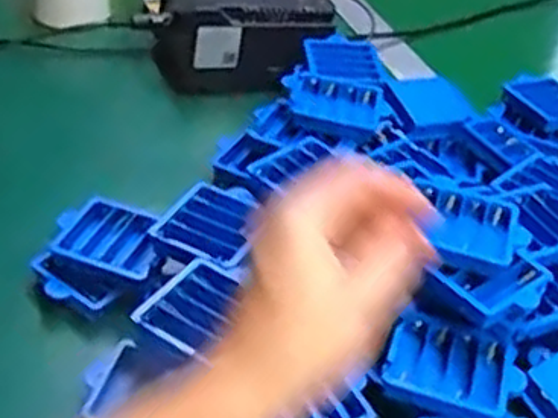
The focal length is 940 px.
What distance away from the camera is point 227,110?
872mm

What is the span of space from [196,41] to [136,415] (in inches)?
18.70

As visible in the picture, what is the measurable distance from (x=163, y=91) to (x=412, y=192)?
460 millimetres

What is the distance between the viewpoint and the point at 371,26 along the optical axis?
3.136 feet

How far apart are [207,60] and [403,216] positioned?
0.409 meters

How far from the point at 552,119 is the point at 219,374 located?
1.729ft

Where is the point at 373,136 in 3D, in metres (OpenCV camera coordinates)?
(0.076, -0.060, 0.757)

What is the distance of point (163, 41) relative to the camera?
866mm

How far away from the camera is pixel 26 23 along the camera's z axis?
3.112 ft

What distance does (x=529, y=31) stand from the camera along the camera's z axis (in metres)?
2.296

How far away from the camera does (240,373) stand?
0.399 m

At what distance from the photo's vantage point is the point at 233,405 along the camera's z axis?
1.299 feet

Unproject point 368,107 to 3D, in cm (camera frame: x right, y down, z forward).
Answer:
(7.3, -8.4, 76.3)

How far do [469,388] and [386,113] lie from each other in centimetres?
27.7

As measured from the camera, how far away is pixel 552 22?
7.988 ft

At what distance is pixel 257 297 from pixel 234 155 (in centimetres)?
36.3

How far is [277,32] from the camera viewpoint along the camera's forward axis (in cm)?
84.1

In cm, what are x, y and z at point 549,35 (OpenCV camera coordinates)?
(69.3, -44.4, 237.9)
